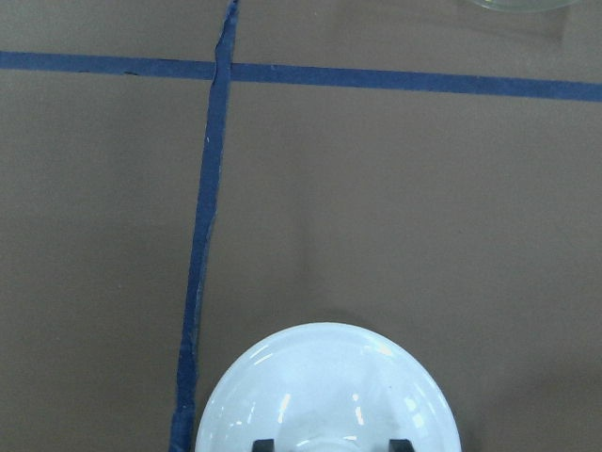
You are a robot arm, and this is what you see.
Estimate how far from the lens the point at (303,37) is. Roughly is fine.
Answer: 223 millimetres
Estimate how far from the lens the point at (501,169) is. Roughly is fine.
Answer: 210 millimetres
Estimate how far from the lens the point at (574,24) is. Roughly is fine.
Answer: 220 millimetres
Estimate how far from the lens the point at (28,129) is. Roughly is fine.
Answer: 223 millimetres
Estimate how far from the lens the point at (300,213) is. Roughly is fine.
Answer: 210 millimetres
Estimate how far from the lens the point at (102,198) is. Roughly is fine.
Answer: 215 millimetres
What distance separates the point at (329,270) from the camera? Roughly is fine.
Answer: 205 millimetres
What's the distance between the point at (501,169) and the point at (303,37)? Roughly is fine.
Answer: 118 millimetres
